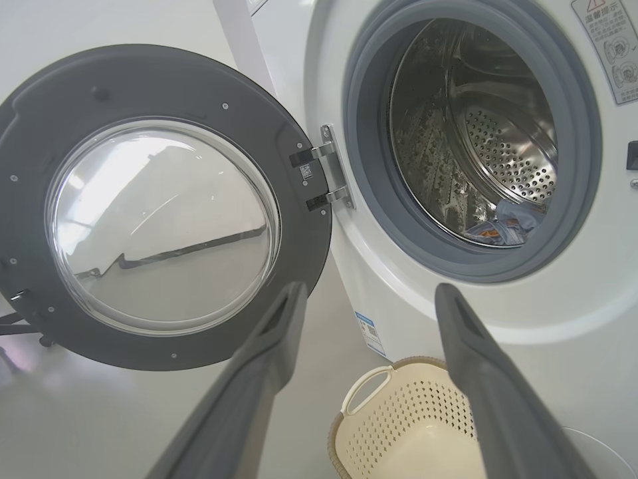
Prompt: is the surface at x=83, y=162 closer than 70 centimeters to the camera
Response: yes

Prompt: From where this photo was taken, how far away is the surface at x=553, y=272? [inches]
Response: 12.3 inches

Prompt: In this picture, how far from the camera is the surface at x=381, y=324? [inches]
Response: 25.6 inches

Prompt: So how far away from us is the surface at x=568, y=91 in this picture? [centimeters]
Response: 24.0 centimeters

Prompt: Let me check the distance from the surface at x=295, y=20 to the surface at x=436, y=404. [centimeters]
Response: 63.5 centimeters

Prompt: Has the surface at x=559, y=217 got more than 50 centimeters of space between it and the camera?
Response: no

